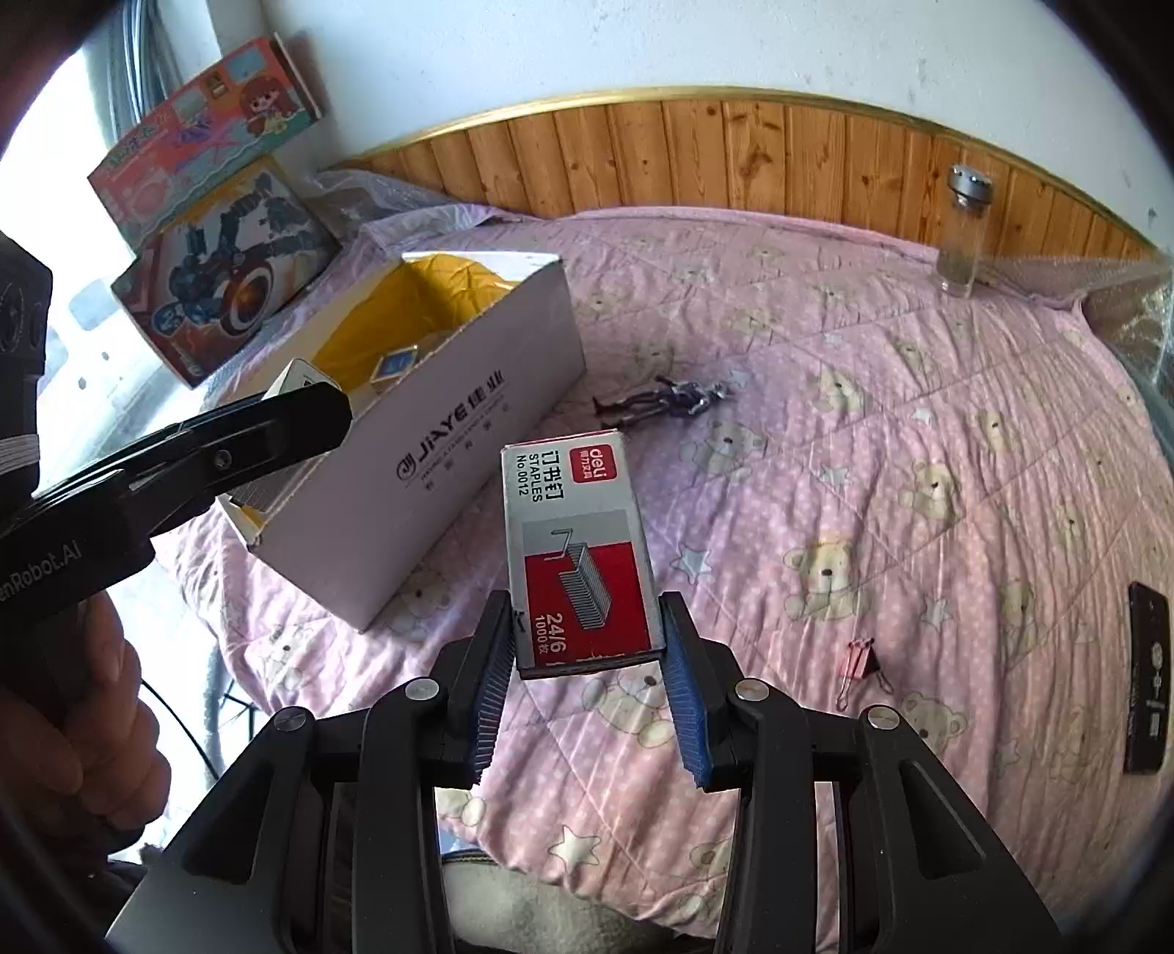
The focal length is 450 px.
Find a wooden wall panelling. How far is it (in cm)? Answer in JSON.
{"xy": [695, 124], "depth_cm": 49.7}
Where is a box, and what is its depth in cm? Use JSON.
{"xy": [577, 551], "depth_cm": 11.6}
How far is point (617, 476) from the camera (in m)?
0.127
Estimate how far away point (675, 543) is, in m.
0.289
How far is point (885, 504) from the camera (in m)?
0.272
